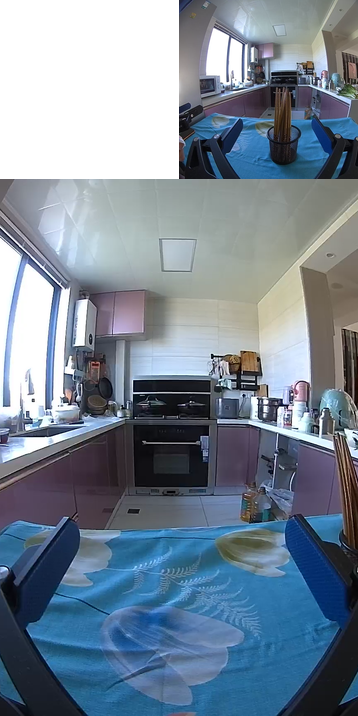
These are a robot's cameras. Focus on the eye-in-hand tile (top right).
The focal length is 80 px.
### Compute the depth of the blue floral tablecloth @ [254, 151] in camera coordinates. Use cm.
Approx. 22.6 cm

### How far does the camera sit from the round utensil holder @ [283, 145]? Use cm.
Approx. 15.5 cm

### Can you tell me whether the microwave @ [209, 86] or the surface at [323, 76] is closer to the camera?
The microwave @ [209, 86]

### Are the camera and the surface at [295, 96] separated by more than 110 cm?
Yes

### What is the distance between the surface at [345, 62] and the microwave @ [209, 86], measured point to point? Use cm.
Approx. 420.5 cm

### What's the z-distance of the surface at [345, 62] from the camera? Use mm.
Approx. 2236 mm

